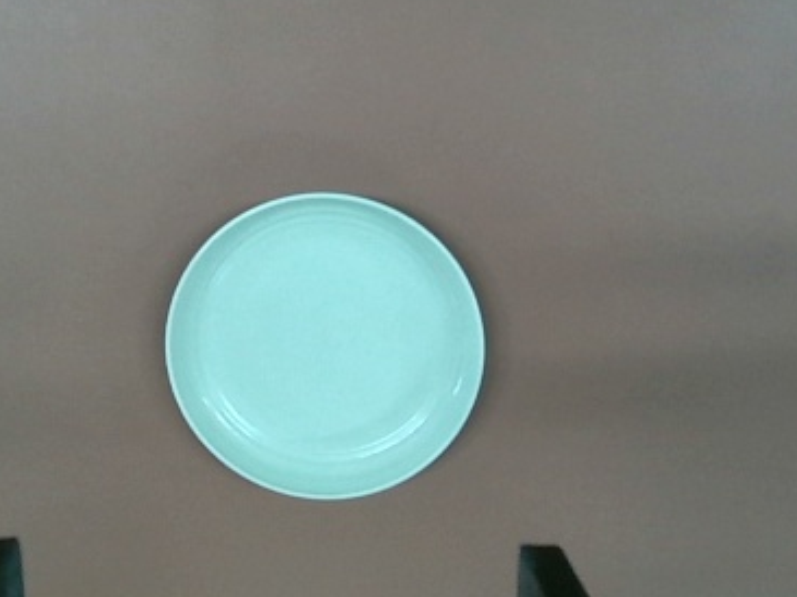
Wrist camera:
The real width of the green plate is roughly 19.9 centimetres.
The distance from the camera to the green plate comes out to 54.3 centimetres.
